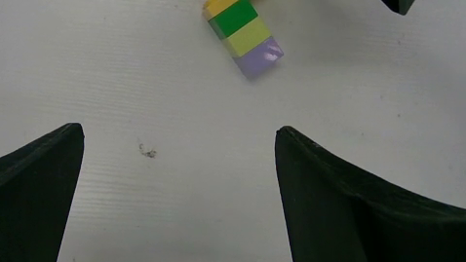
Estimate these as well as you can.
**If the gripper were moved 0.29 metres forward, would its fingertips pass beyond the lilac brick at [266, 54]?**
Yes

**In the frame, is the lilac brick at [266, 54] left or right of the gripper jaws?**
Right

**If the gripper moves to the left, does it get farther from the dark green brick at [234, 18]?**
Yes

